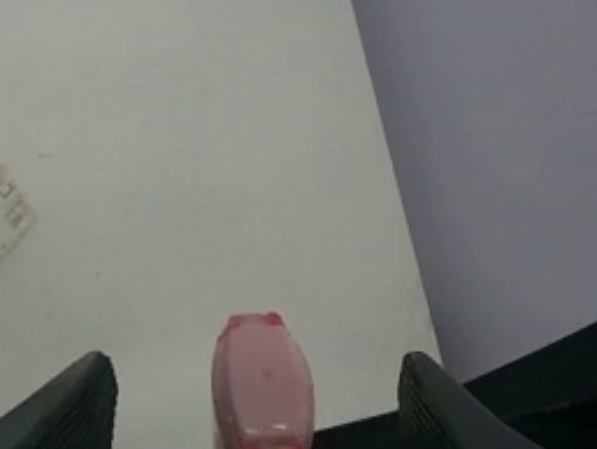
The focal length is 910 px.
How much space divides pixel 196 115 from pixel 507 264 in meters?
0.356

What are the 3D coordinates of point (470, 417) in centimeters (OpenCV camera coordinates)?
(2.2, 2.5, 11.5)

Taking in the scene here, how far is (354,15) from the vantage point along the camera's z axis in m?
0.811

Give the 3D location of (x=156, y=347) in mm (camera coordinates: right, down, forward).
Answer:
(-74, 65, 472)

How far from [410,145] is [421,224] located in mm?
71

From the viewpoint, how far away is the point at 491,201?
2.578ft

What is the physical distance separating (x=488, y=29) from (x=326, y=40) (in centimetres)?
14.7

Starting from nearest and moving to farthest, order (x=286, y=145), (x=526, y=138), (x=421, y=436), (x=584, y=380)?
(x=421, y=436) < (x=584, y=380) < (x=286, y=145) < (x=526, y=138)

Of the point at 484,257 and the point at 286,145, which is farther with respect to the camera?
the point at 484,257

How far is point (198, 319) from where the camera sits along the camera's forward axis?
1.661ft

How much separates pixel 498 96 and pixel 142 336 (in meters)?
0.428

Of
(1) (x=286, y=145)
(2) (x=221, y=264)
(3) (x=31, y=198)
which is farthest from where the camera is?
(1) (x=286, y=145)

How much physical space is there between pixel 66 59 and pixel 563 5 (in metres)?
0.442

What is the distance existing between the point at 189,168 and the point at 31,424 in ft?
1.389

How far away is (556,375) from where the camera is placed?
0.182m

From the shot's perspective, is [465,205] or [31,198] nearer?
[31,198]

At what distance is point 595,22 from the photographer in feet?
2.387

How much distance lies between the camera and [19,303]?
0.400 m

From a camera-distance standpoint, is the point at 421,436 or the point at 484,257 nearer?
the point at 421,436

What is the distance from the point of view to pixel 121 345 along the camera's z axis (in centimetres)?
44.9

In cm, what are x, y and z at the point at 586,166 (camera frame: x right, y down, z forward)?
(23.6, -4.7, 74.6)

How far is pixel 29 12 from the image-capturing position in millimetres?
445

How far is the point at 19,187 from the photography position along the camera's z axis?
1.364 feet
